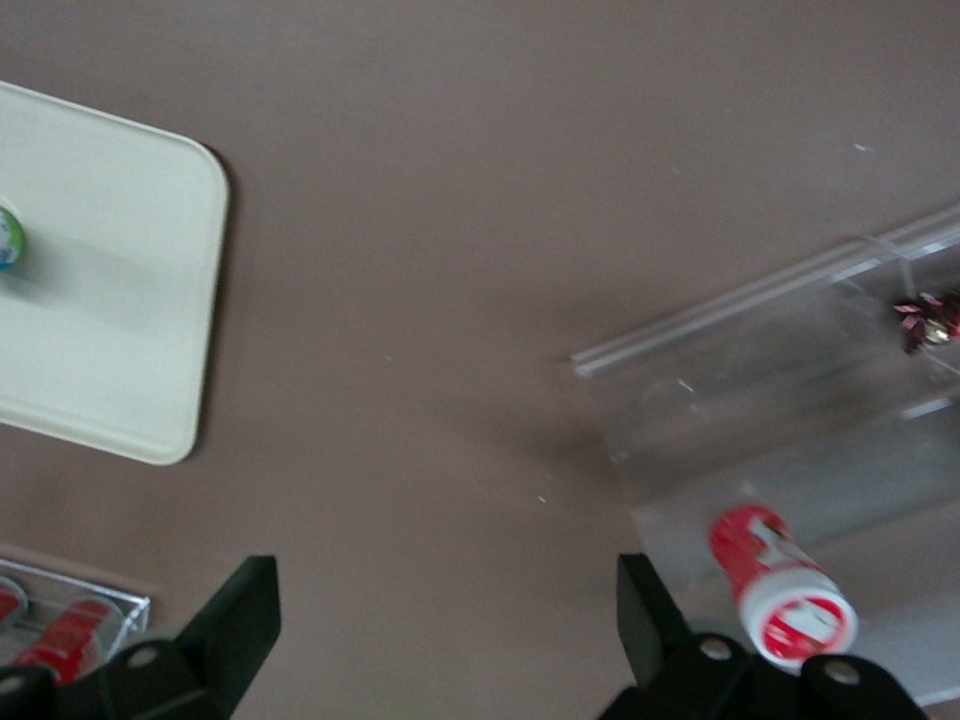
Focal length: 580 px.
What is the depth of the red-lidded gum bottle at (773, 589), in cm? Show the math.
Real size ≈ 5.2 cm
Opposite edges: (738, 614), (813, 561)
Apparent size = √((813 − 738)² + (614 − 561)²) = 92 px
Depth = focal length × real size / apparent size = 580 × 5.2 / 92 = 32.8 cm
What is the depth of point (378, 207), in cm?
41.8
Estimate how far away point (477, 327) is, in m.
0.44
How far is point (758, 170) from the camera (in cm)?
39.8
